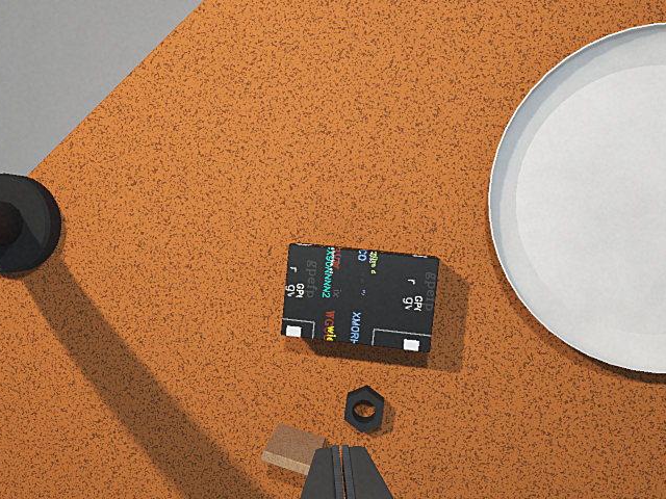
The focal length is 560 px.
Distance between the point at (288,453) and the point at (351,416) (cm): 6
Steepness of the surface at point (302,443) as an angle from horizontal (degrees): 90
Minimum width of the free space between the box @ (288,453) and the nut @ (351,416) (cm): 3
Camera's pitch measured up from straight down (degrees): 6
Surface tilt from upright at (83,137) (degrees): 90
